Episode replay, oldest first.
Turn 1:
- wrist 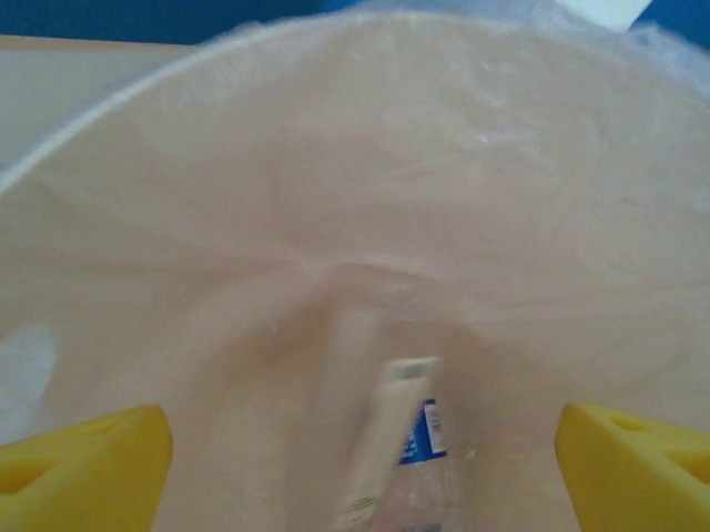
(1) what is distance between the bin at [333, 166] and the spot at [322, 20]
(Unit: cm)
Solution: 6.6
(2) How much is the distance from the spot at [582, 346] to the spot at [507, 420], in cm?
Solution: 9.0
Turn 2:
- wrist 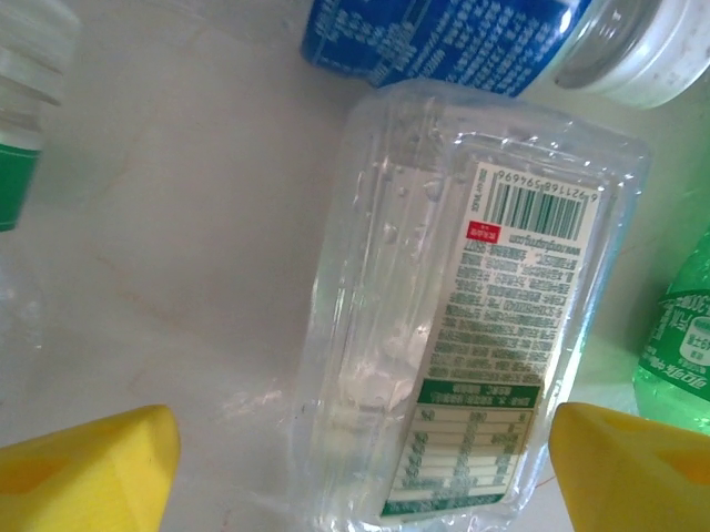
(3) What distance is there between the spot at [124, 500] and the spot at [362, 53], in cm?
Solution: 9.3
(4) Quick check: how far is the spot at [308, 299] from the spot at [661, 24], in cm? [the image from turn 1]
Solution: 39.4
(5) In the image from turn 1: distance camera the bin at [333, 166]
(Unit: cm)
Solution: 17.6
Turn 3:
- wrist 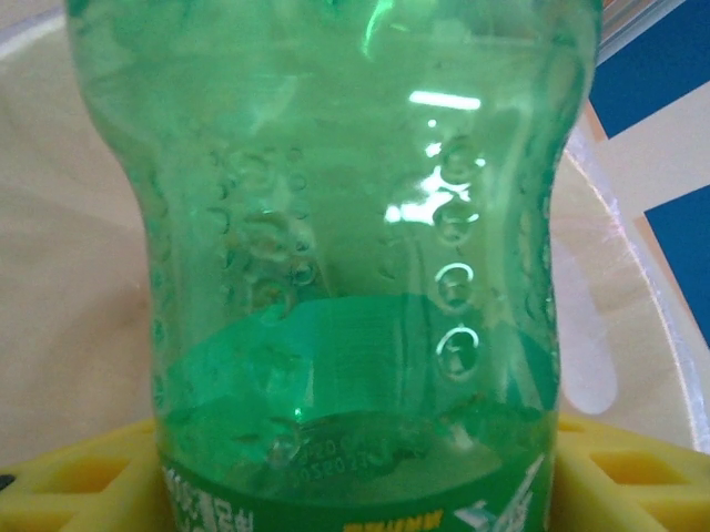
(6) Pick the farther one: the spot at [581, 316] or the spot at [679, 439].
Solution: spot at [581, 316]
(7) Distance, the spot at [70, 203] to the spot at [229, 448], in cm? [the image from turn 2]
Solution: 8.6
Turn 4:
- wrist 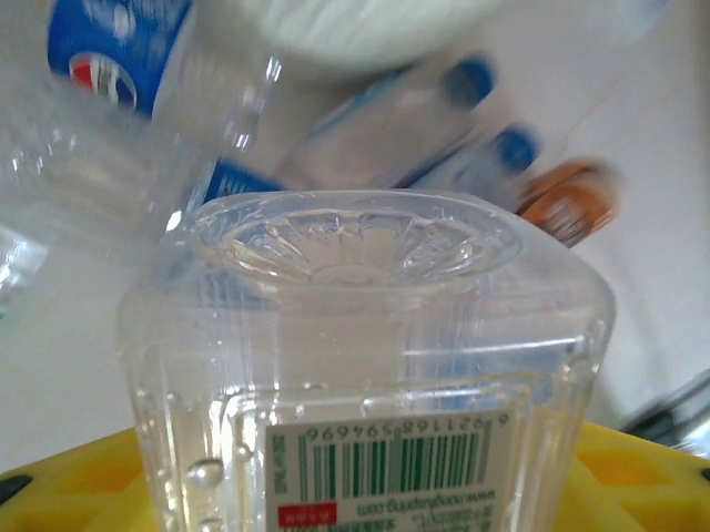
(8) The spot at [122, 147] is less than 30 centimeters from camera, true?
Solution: yes
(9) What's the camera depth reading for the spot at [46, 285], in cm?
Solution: 20.1
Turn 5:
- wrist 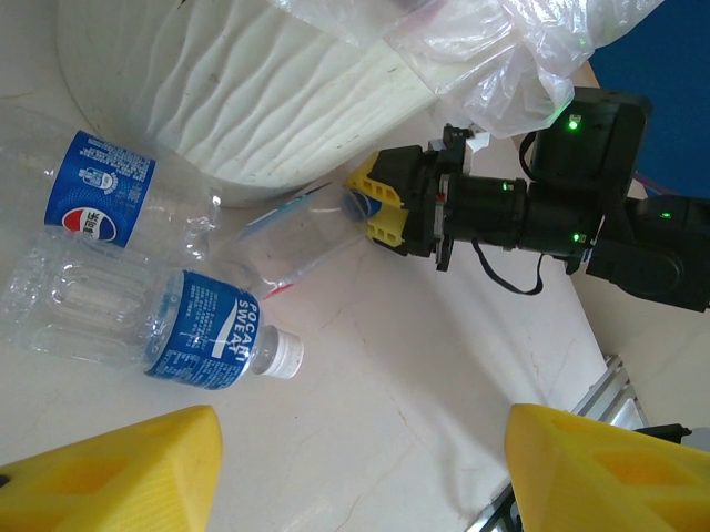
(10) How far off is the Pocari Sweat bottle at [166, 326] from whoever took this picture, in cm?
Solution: 22.5
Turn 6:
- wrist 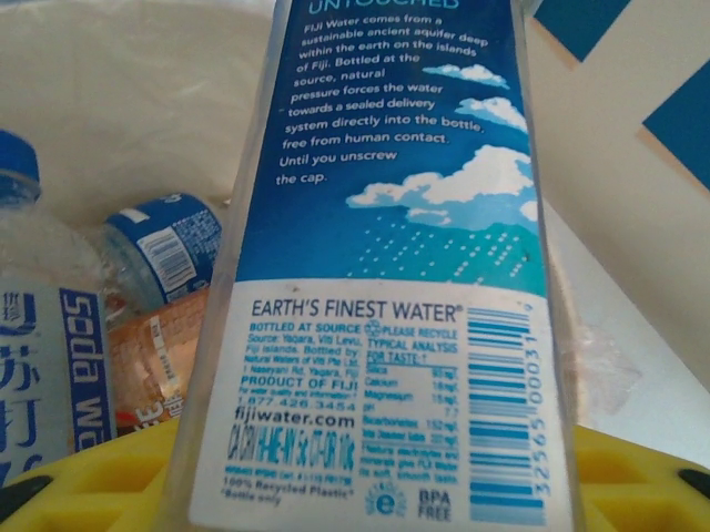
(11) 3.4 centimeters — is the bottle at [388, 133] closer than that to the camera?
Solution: no
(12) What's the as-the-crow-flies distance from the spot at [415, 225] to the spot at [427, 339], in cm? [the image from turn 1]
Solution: 10.0
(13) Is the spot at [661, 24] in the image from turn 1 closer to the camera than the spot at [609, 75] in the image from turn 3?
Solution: yes
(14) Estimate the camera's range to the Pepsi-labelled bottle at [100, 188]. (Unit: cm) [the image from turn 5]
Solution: 22.8
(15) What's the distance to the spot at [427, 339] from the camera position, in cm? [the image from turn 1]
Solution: 29.9
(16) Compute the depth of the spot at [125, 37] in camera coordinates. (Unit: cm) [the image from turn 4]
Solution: 16.9
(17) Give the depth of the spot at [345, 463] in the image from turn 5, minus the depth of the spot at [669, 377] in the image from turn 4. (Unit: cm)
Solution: -13.7
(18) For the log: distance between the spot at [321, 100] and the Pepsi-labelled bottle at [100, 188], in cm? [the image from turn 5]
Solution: 12.5
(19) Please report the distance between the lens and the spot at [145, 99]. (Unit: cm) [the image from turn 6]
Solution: 21.5
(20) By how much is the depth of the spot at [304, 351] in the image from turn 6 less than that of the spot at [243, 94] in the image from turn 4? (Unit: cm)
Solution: 14.2
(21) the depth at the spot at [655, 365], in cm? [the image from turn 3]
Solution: 18.6
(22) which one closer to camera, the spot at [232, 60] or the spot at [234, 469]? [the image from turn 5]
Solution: spot at [232, 60]
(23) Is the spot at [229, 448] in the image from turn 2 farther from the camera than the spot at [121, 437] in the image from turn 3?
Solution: yes
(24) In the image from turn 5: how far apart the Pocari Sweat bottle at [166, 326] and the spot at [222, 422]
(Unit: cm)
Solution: 9.4
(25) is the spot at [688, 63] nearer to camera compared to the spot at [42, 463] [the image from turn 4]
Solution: no
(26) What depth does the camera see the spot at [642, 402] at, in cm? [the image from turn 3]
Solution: 18.6
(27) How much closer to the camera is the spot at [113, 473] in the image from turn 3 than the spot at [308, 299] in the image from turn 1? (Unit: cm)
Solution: 20.5
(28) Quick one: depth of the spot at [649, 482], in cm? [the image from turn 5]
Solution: 6.9
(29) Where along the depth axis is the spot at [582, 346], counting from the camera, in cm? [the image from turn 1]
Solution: 22.7
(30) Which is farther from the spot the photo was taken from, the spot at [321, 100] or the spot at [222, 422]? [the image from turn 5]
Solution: spot at [222, 422]
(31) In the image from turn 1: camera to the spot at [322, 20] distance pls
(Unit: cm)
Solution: 11.5
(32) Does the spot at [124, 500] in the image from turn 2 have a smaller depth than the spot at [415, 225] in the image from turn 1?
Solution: yes
